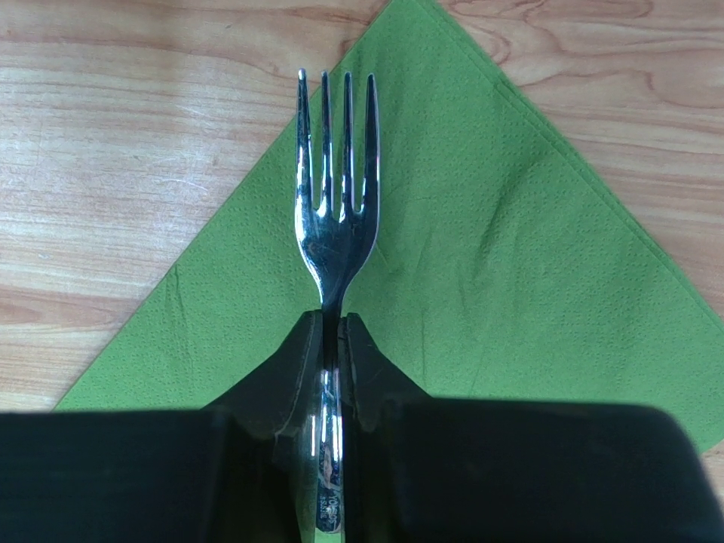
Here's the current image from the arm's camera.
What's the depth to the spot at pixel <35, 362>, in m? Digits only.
0.169

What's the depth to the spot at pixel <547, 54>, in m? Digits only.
0.137

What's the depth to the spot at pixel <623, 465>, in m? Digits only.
0.032

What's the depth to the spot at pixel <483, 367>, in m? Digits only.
0.177

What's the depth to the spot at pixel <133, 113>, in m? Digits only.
0.137

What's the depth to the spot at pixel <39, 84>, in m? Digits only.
0.133

